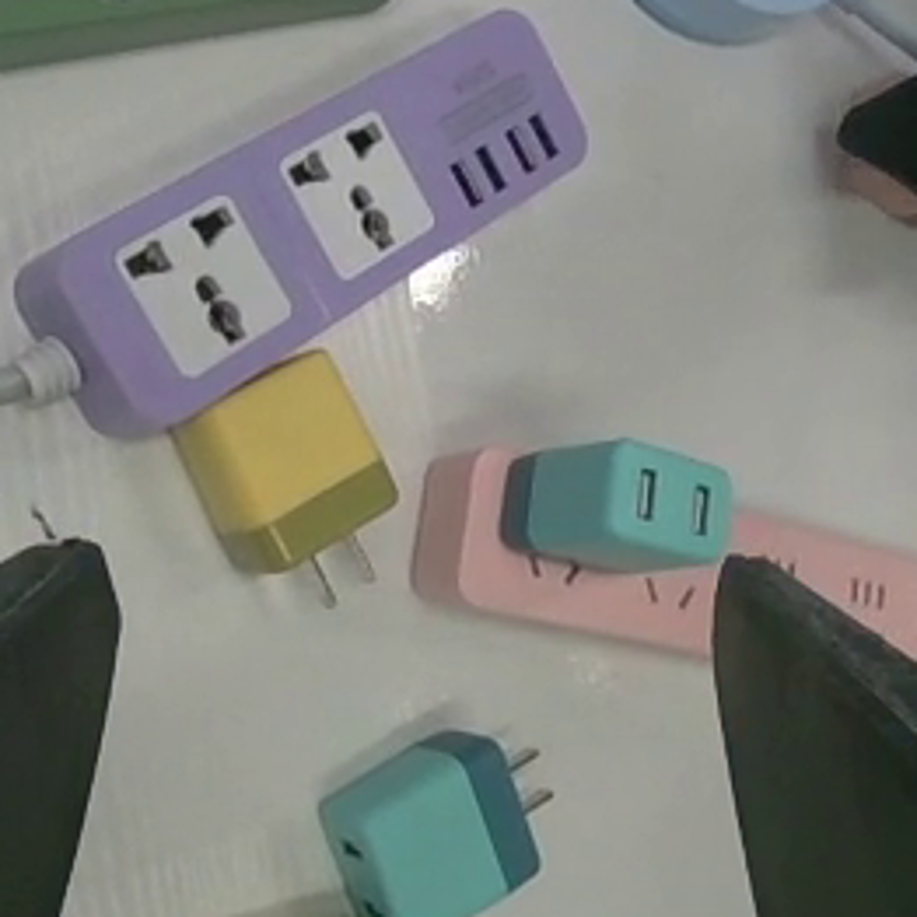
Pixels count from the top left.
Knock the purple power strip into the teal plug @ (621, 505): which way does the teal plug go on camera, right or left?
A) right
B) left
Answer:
A)
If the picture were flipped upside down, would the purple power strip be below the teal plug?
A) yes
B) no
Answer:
A)
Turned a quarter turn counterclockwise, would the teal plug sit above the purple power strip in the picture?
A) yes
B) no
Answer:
A)
